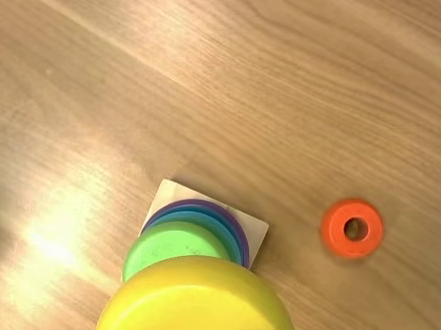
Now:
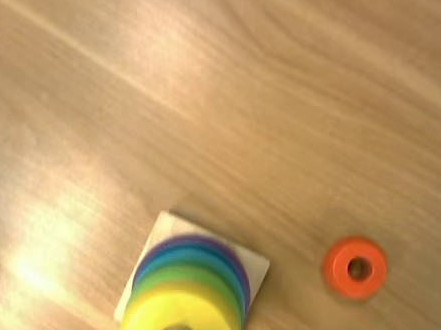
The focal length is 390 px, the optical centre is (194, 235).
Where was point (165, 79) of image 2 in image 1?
[164, 49]
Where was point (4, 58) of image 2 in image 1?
[9, 34]
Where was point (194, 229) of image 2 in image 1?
[195, 195]
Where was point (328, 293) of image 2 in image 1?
[326, 254]
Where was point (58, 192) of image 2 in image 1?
[65, 163]
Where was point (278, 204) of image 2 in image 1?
[276, 169]
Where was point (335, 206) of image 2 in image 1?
[332, 169]
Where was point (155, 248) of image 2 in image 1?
[158, 212]
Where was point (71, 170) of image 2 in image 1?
[76, 141]
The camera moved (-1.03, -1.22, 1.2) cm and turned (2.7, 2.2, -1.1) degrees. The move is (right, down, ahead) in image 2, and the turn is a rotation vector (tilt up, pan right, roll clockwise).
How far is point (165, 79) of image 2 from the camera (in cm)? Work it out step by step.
In image 1: (164, 49)
Lens distortion: small
With the camera's turn undone = (164, 49) rotated by (-2.7, -2.2, 1.1) degrees = (153, 70)
Disparity in x = 153 - 165 = -12 px
Pixels from centre = 153 - 194 = -41 px
Depth = (focal length × move right - pixels from centre × move ahead) / disparity = (390 × (-1.03) - (-41) × 1.2) / (-12) = (-401.7 - (-49.2)) / (-12) = -352.5 / (-12) = 29.4 cm
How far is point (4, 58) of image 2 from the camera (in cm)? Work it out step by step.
In image 1: (9, 34)
Lens distortion: small
With the camera's turn undone = (9, 34) rotated by (-2.7, -2.2, 1.1) degrees = (-1, 50)
Disparity in y = 50 - 58 = -8 px, too small to triangulate
Depth ≈ 28.6 cm
